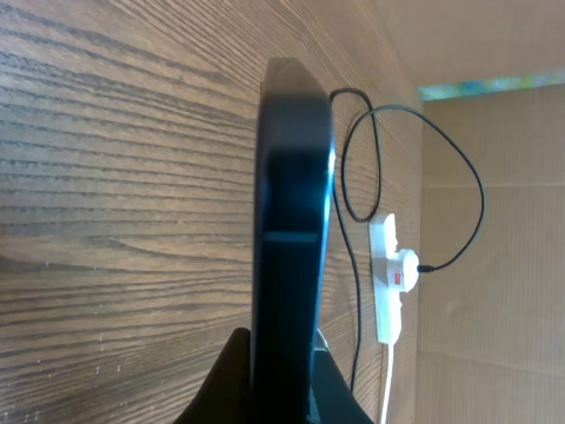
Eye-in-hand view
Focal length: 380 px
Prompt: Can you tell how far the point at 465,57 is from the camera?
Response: ~29.7 inches

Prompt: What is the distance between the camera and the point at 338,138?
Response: ~18.3 inches

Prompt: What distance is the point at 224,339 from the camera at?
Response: ~10.8 inches

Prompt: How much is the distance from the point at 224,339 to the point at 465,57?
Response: ~28.9 inches

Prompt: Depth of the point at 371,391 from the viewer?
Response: ~23.7 inches

